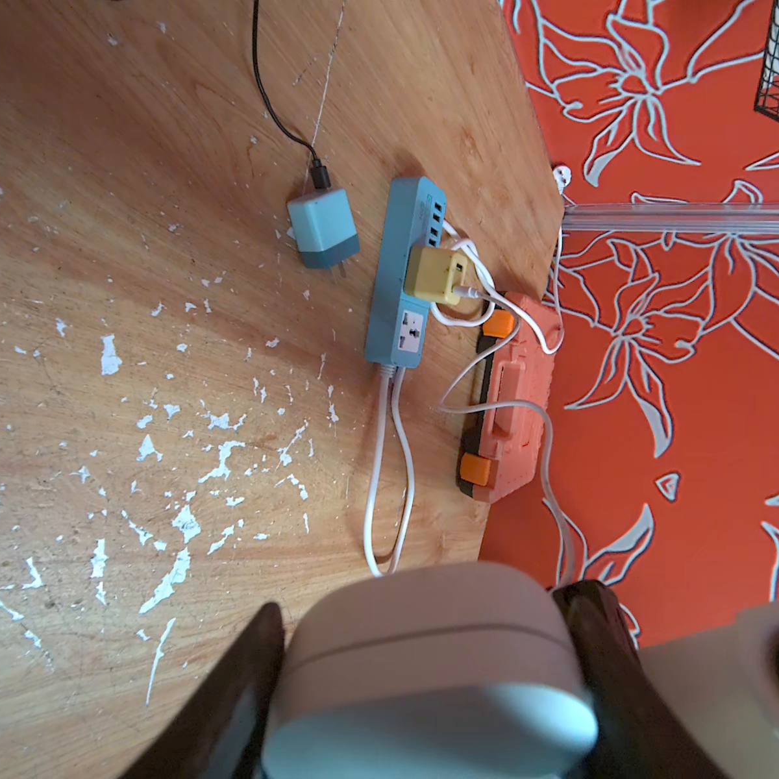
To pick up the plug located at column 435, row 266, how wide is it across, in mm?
I'd put it at 49 millimeters.
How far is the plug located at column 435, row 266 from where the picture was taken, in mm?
The depth is 366 millimeters.
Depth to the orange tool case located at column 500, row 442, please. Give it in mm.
Around 585 millimeters.
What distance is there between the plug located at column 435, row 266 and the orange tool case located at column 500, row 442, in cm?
It comes to 29.1 centimeters.
